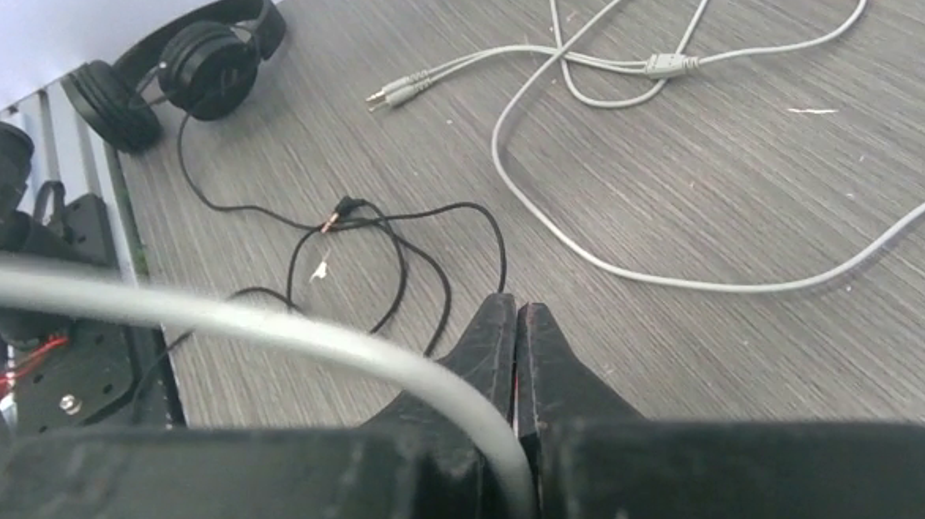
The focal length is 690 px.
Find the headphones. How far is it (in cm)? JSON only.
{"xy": [194, 56], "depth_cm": 47.1}
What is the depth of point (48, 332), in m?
0.406
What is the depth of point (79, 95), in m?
0.484
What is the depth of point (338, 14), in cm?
57.1
